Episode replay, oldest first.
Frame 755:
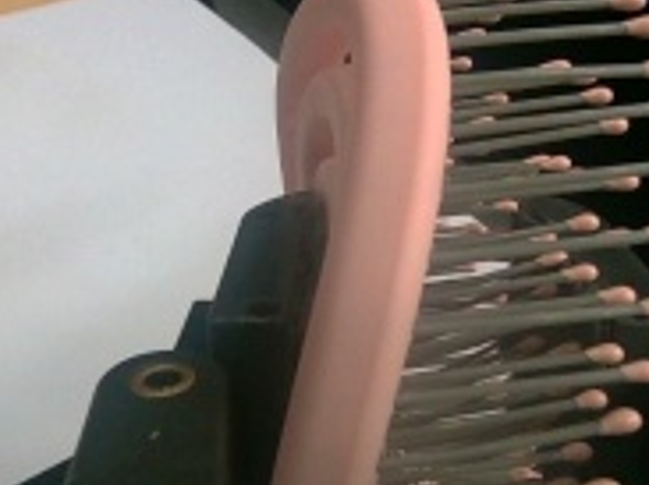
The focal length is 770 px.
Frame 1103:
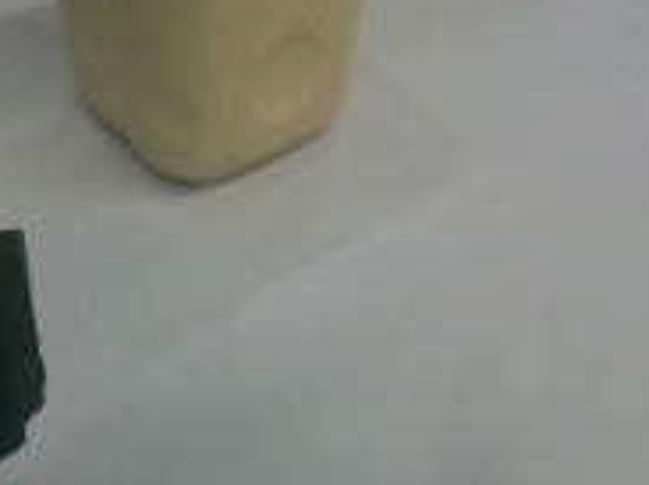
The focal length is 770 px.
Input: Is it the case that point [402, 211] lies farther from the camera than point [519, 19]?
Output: no
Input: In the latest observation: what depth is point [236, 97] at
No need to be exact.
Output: 240 millimetres
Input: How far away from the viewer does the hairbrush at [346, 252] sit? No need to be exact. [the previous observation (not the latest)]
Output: 64 millimetres
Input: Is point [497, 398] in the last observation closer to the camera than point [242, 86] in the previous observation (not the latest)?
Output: yes
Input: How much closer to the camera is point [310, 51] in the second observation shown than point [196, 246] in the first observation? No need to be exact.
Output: 140 millimetres
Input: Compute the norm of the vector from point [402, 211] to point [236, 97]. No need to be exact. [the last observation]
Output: 73 millimetres
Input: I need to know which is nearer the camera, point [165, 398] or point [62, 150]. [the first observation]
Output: point [165, 398]
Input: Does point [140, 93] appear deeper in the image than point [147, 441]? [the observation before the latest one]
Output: yes
